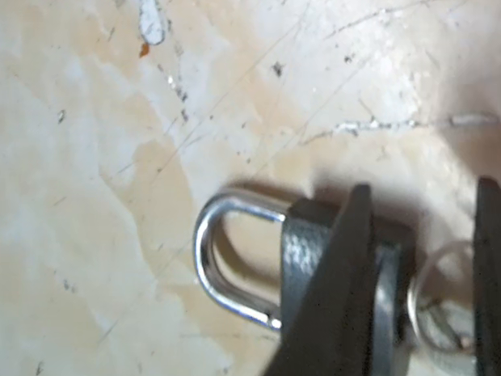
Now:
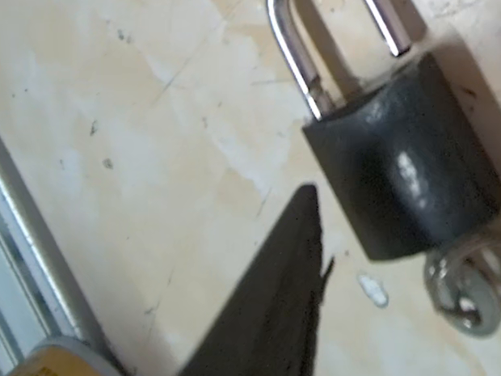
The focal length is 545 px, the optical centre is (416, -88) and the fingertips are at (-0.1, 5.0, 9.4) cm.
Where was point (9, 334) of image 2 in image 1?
out of view
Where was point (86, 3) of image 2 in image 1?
[35, 253]
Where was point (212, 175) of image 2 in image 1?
out of view
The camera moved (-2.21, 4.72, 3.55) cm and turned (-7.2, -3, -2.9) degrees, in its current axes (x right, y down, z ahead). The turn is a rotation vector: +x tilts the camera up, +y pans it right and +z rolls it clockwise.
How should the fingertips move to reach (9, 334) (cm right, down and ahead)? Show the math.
Same point in image 1: out of view, so can't triangulate
Depth by eye: about 19.3 cm
Right of the camera: about -14.6 cm
Down from the camera: about 14.1 cm
Offset = (right, down, depth) - fingertips = (-14.6, 14.1, 19.3) - (-0.1, 5.0, 9.4) = (-14.5, 9.1, 9.9) cm
Is that point where the fingertips would close? no
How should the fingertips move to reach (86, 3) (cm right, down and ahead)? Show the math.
Same point in image 1: (35, 253)
Lens distortion: small, but non-square pixels can throw off triangulation
Depth by eye: about 14.9 cm
Right of the camera = (x - centre x) * depth / focal length = (86 - 416) * 14.9 / 545 = -9.0 cm
Down from the camera = (y - centre y) * depth / focal length = (3 - (-88)) * 14.9 / 545 = 2.5 cm
Offset = (right, down, depth) - fingertips = (-9.0, 2.5, 14.9) - (-0.1, 5.0, 9.4) = (-8.9, -2.5, 5.5) cm
Is that point where the fingertips would close? no
